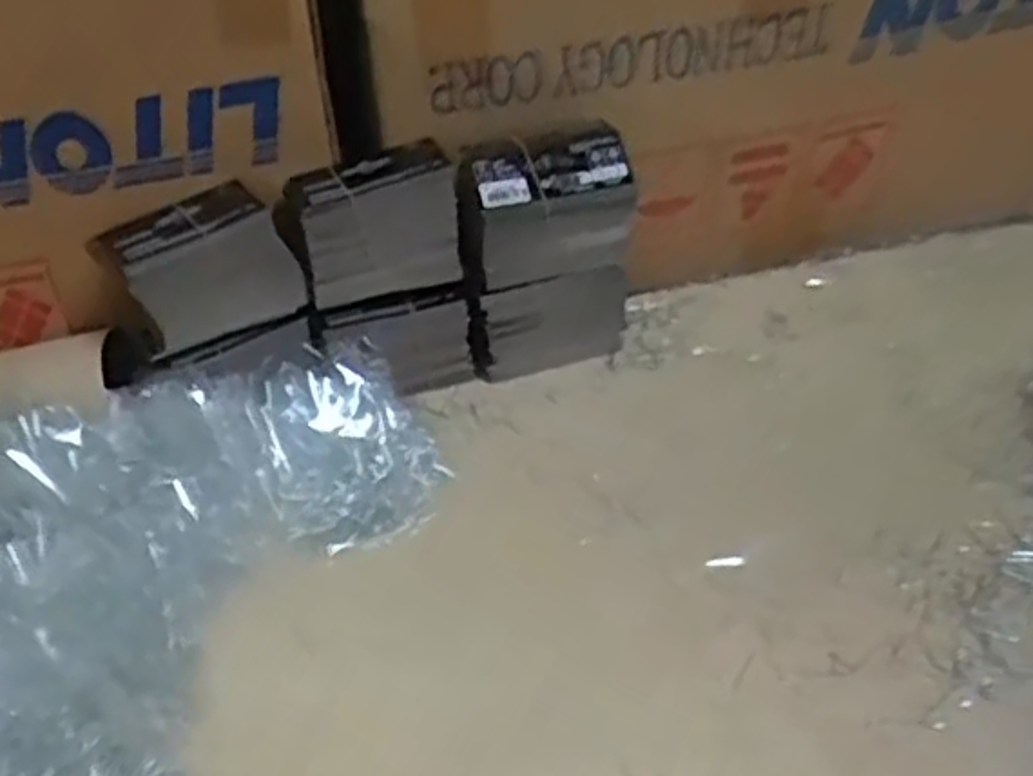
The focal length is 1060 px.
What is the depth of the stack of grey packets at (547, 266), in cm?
71.8
